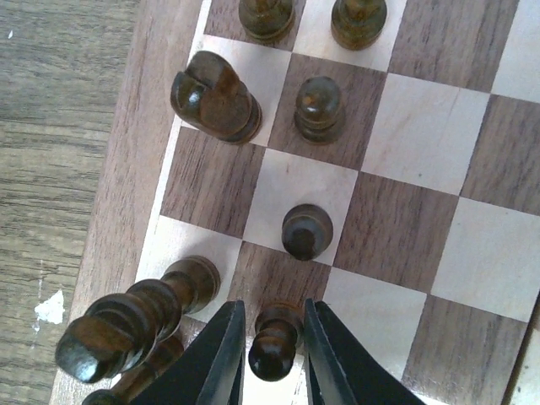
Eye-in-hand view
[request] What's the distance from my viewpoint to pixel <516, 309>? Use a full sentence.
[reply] From the lens, pixel <516, 309> is about 9.5 centimetres away.
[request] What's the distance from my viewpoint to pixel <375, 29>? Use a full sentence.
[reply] From the lens, pixel <375, 29> is about 9.2 centimetres away.
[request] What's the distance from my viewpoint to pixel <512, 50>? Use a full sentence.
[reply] From the lens, pixel <512, 50> is about 9.3 centimetres away.
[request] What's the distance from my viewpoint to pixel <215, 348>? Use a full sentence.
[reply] From the lens, pixel <215, 348> is about 6.4 centimetres away.
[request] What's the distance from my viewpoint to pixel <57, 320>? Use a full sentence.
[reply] From the lens, pixel <57, 320> is about 14.7 centimetres away.
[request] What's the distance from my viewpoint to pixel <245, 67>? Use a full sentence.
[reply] From the lens, pixel <245, 67> is about 10.5 centimetres away.
